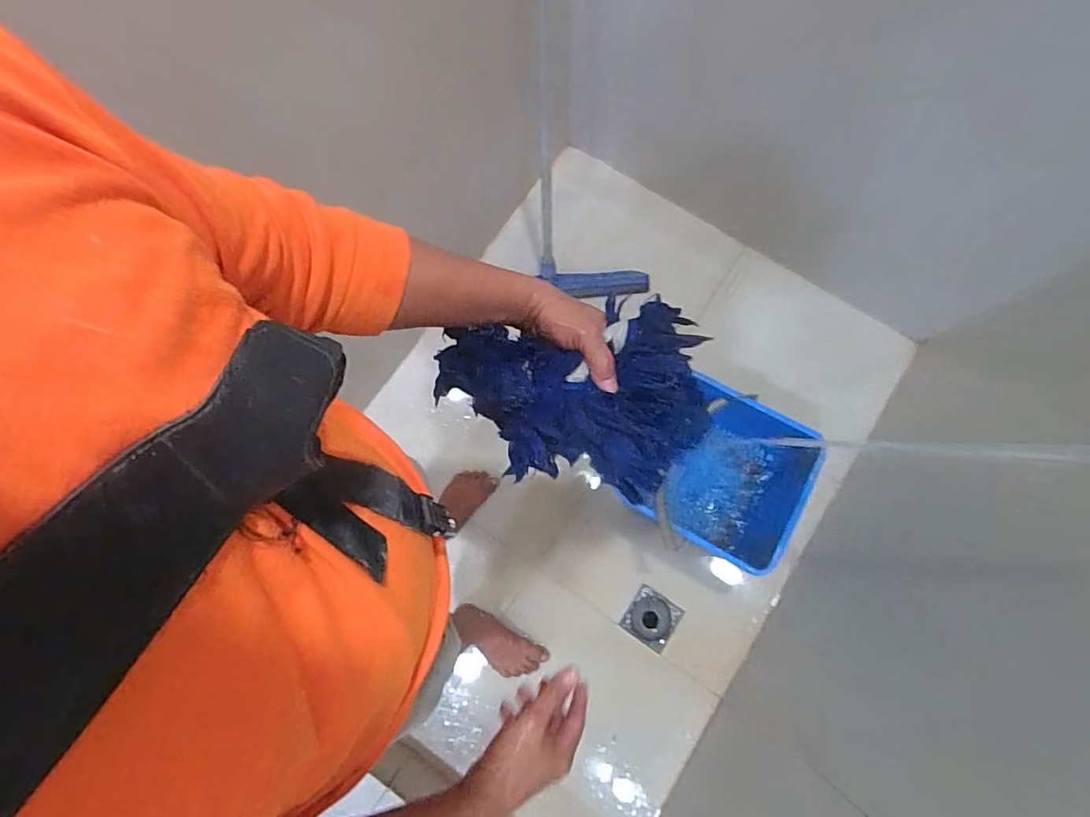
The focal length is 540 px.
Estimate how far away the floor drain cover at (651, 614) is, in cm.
128.9
